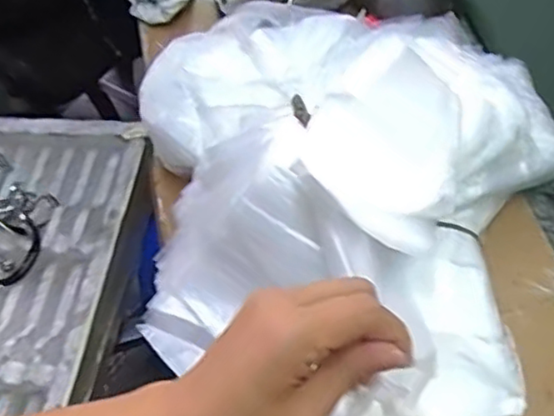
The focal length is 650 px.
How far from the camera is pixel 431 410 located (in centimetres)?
46.2

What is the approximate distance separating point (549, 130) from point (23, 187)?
677 mm

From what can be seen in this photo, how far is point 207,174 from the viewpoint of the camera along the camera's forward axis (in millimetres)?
536

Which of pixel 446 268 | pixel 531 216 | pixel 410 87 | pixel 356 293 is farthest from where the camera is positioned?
pixel 531 216

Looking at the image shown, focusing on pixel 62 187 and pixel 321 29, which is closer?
pixel 321 29

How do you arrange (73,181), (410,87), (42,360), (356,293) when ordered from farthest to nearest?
(73,181) > (42,360) > (410,87) > (356,293)

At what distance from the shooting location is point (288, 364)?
0.949 feet

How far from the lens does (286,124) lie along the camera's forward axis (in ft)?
1.658

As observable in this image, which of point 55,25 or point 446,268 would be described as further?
point 55,25

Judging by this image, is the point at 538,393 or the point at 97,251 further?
the point at 97,251

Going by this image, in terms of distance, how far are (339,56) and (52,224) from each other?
1.549 ft

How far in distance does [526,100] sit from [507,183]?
0.077 m

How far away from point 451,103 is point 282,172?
0.443 feet

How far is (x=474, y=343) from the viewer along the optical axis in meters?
0.476

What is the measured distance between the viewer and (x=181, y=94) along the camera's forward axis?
0.567 metres

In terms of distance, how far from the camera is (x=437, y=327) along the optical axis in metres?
0.472

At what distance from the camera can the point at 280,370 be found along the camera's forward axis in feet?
0.950

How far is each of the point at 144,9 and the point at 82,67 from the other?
1.537ft

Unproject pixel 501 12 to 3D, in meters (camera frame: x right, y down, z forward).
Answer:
(0.226, -0.198, 0.637)

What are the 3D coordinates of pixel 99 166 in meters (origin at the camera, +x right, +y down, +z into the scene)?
(-0.245, -0.058, 0.932)

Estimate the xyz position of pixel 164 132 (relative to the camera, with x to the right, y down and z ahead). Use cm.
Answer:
(-9.8, -6.7, 58.8)

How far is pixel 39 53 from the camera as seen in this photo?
1122 millimetres

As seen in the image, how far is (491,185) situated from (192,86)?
0.266 m
